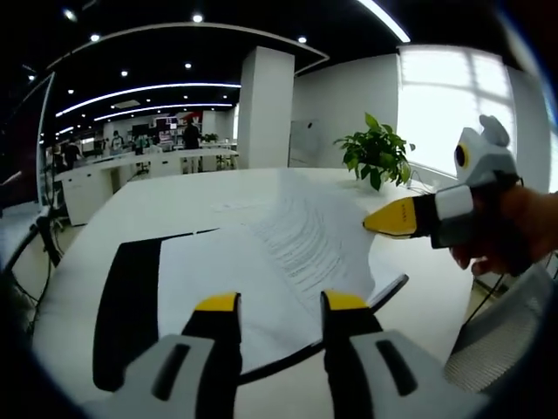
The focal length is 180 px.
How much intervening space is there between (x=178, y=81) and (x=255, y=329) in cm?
543.4

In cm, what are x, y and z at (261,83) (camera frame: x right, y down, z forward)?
(-31.0, -196.1, 237.1)

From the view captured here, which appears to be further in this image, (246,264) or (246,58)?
(246,58)

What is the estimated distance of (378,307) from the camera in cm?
20.5

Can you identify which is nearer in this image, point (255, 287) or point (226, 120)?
point (255, 287)

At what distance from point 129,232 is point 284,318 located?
40.3 centimetres

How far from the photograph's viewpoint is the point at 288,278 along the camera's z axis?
254mm

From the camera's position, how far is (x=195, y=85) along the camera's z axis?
3721mm

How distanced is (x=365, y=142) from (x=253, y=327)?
88.4cm

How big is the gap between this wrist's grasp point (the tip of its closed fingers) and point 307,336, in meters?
0.098

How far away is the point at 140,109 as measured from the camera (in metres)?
4.199

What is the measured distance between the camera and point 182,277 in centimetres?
23.9

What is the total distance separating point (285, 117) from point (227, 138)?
12.508ft

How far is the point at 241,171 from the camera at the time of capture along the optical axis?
1039 mm

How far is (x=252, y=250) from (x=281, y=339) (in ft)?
0.578

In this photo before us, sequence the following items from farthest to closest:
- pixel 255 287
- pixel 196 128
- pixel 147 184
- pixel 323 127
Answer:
1. pixel 196 128
2. pixel 323 127
3. pixel 147 184
4. pixel 255 287

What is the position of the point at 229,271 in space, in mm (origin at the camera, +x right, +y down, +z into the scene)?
(-78, 95, 260)

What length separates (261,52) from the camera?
2141 millimetres

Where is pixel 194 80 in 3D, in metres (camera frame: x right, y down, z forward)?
(-2.300, -3.426, 3.616)

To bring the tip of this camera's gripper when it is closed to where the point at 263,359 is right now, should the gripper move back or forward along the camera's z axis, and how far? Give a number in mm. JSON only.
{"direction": "forward", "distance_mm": 23}

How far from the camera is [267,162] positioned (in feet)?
9.673

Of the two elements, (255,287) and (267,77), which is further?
(267,77)

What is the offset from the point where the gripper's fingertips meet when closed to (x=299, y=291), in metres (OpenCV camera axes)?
(0.021, 0.052, 0.114)

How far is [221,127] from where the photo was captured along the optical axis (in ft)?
20.817

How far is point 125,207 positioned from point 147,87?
16.520ft

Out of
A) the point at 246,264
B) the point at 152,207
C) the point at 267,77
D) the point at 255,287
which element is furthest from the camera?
the point at 267,77

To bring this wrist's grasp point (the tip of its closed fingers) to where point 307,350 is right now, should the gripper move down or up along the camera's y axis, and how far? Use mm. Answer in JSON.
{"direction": "down", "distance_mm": 94}
